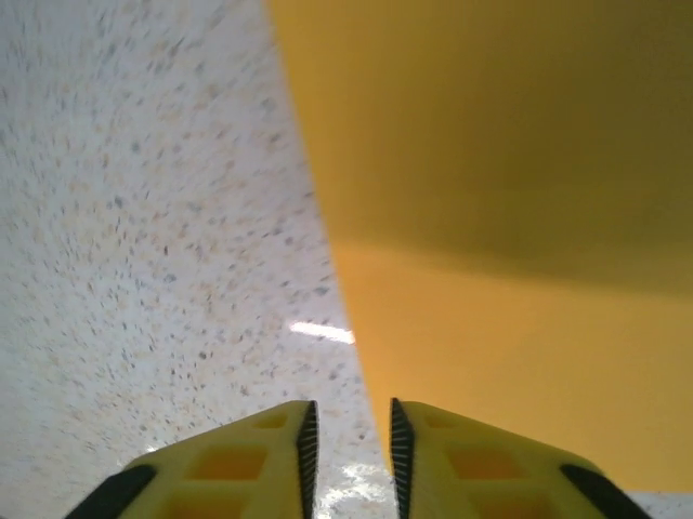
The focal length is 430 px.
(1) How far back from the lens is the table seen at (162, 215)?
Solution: 6.7 inches
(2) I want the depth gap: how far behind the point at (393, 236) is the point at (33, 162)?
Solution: 2.2 inches
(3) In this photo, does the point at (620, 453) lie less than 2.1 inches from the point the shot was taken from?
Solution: No
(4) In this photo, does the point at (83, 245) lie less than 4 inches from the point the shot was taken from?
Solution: No
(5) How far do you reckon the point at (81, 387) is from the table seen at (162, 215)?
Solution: 5.0 inches
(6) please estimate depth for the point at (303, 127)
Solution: 5.4 inches
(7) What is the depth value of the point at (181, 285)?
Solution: 7.0 inches
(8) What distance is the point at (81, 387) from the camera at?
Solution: 9.1 inches
